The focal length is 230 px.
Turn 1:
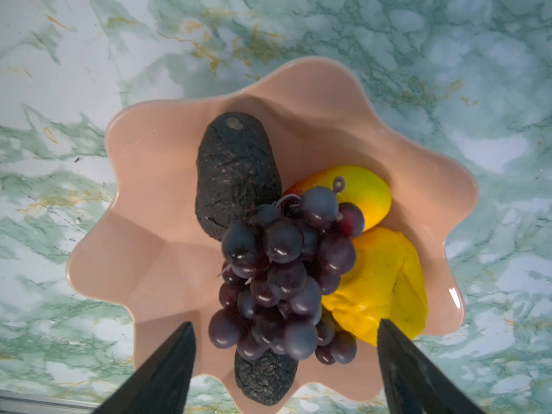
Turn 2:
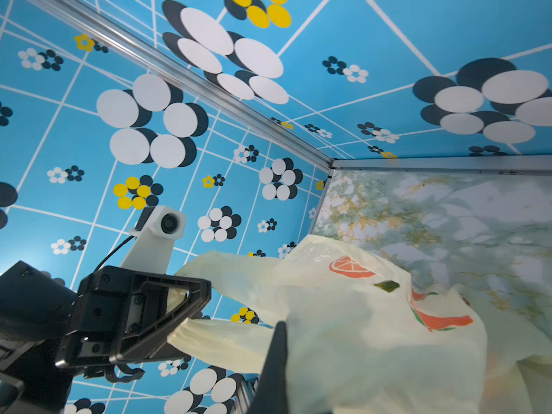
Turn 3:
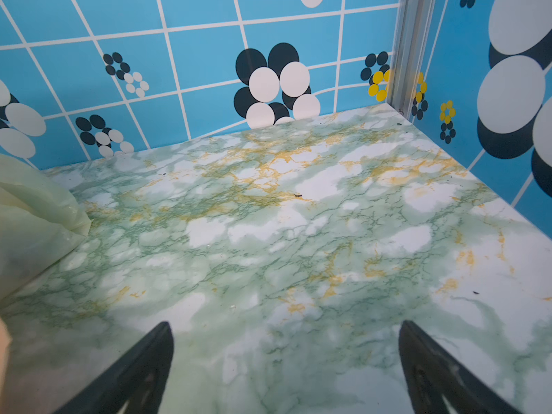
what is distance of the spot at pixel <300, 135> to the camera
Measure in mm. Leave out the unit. 372
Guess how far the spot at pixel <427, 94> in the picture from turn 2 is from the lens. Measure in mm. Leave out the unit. 317
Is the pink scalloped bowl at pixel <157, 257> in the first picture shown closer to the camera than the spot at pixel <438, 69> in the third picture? yes
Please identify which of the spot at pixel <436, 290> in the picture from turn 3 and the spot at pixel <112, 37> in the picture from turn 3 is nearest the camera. spot at pixel <436, 290> in the picture from turn 3
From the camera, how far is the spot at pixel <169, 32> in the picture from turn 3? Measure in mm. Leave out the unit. 359
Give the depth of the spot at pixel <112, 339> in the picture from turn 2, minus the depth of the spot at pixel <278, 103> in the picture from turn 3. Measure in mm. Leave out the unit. -239
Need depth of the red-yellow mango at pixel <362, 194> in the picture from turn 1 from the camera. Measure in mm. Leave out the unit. 134
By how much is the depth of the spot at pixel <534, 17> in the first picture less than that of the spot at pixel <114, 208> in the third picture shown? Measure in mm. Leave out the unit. 172
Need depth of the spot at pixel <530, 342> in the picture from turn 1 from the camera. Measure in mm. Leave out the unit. 266
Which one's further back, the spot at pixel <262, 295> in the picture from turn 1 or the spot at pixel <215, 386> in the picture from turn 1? spot at pixel <215, 386> in the picture from turn 1
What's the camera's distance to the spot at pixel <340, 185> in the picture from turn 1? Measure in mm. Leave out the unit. 133
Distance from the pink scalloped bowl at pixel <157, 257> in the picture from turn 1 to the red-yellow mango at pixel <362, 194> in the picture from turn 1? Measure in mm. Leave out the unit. 154
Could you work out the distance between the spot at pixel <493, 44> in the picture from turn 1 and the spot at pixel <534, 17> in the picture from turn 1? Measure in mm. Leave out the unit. 28
